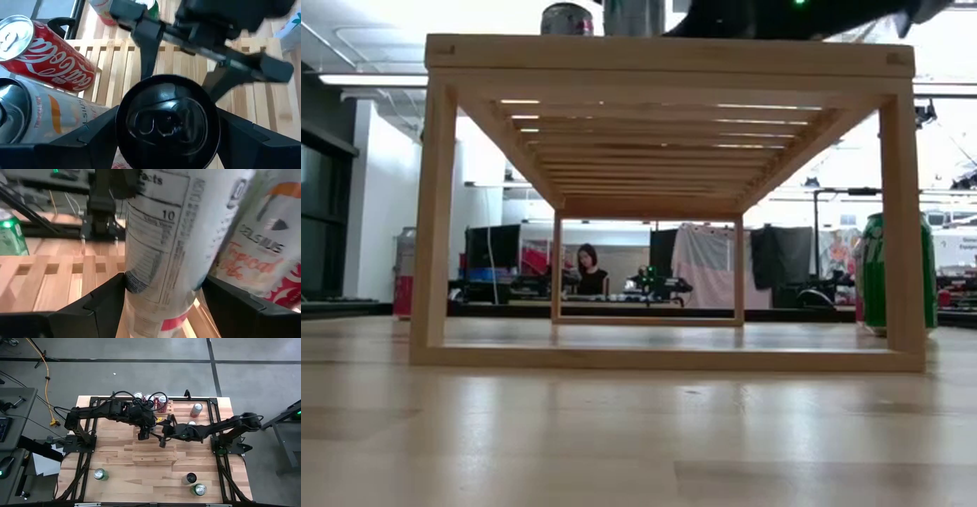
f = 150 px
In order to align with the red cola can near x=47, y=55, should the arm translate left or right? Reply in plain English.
Left.
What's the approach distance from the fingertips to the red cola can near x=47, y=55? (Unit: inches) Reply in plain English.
3 inches more.
